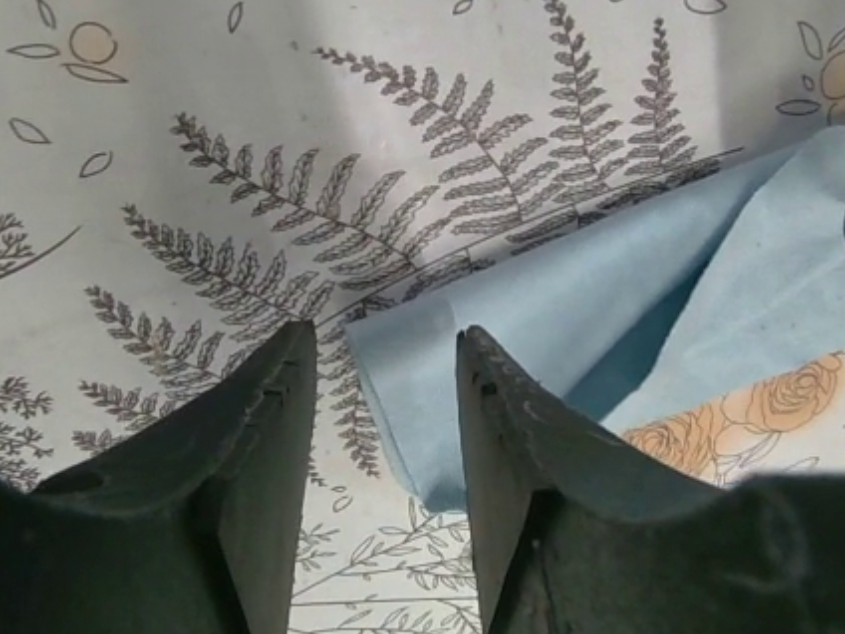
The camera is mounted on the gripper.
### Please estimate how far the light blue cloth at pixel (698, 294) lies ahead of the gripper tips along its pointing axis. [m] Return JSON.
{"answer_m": 0.021}

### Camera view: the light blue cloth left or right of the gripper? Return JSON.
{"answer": "right"}

